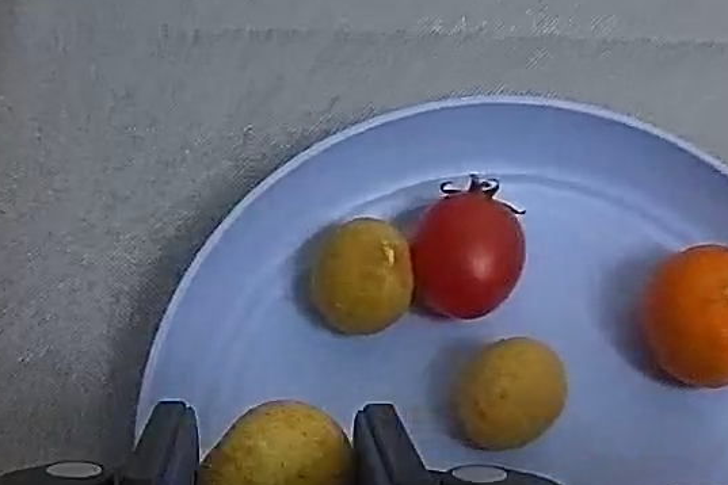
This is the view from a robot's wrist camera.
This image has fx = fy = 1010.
To wedge a folded napkin into the gap between the small yellow-green fruit at (x=365, y=271) and the big orange at (x=712, y=302), which side of the big orange at (x=712, y=302) should it go against, from the camera's view: left or right? Left.
Looking through the camera, which side of the small yellow-green fruit at (x=365, y=271) does the big orange at (x=712, y=302) sit on, right or left? Right.
